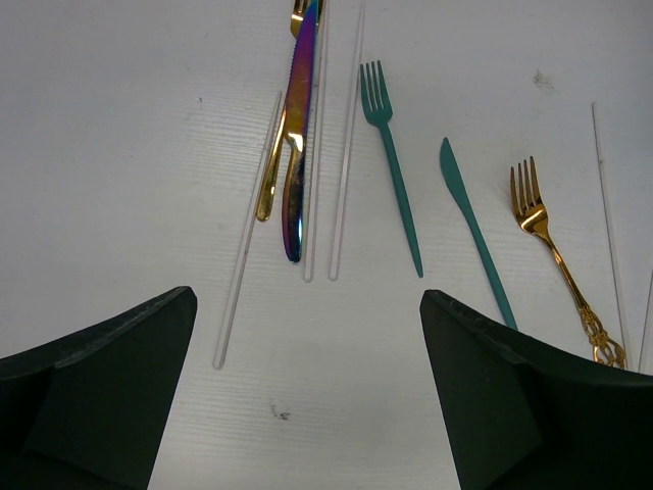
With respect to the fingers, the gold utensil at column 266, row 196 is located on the left.
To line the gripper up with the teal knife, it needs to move one hundred twelve millimetres right.
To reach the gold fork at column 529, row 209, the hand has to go right.
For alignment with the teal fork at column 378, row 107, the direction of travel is right.
